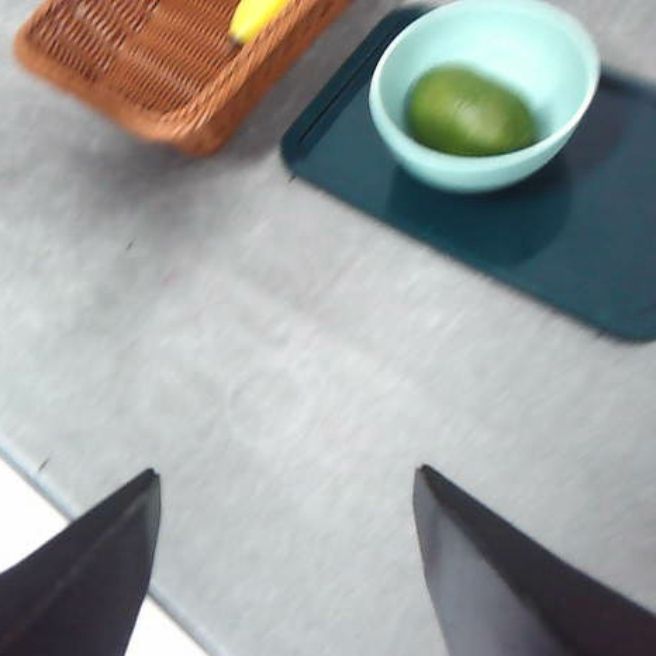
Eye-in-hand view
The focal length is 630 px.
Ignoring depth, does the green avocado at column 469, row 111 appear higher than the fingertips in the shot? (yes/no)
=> Yes
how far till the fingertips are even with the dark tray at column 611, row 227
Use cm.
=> ~25.7 centimeters
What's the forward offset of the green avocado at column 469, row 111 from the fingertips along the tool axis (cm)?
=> ~27.2 centimeters
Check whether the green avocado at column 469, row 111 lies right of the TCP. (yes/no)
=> Yes
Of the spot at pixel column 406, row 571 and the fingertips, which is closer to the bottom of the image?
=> The spot at pixel column 406, row 571
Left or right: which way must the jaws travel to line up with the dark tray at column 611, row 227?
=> Right
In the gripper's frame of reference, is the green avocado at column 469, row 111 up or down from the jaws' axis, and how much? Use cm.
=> 6.0 centimeters up
